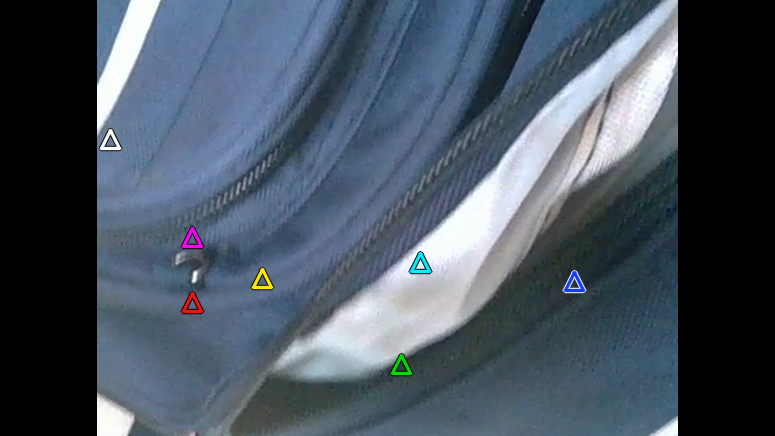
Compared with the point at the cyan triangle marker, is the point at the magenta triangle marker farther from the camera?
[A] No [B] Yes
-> [B] Yes
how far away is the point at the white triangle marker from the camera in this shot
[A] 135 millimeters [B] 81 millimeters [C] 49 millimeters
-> [A] 135 millimeters
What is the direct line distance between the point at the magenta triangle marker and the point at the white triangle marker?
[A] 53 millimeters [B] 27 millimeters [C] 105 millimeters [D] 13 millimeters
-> [B] 27 millimeters
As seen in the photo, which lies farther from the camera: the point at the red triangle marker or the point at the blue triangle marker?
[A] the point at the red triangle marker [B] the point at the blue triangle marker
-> [A] the point at the red triangle marker
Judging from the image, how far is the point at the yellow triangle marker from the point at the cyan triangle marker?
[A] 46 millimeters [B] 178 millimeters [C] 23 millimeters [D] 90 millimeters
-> [A] 46 millimeters
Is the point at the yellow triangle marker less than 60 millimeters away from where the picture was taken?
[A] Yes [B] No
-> [B] No
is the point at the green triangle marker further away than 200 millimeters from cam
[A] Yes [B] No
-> [B] No
